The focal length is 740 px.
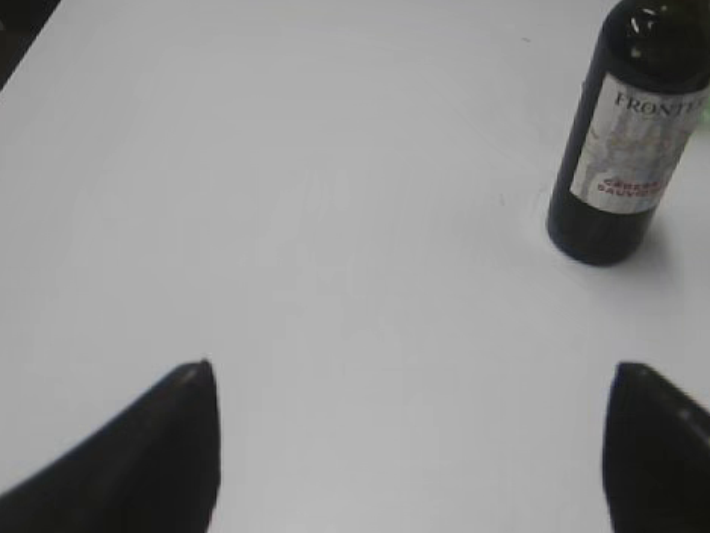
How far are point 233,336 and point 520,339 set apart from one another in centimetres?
16.1

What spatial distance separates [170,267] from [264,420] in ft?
0.40

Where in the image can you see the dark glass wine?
(636, 106)

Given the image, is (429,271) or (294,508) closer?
(294,508)

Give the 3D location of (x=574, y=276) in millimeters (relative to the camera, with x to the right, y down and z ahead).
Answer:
(135, 6, 450)

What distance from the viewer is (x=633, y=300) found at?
439 millimetres

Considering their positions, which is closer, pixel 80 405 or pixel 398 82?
pixel 80 405

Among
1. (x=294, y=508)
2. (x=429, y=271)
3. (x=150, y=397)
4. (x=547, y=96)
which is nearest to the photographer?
(x=150, y=397)

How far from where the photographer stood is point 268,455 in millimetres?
377

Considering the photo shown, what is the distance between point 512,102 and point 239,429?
32.8 centimetres

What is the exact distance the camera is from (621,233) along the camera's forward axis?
424 mm

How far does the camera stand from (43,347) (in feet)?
1.37

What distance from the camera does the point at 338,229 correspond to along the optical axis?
1.562 feet

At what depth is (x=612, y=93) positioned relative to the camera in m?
0.35

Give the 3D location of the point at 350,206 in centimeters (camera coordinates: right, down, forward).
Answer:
(-0.3, -4.0, 49.0)

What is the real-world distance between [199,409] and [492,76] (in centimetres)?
52.3

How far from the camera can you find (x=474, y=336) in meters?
0.42

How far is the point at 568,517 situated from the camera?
0.35 meters
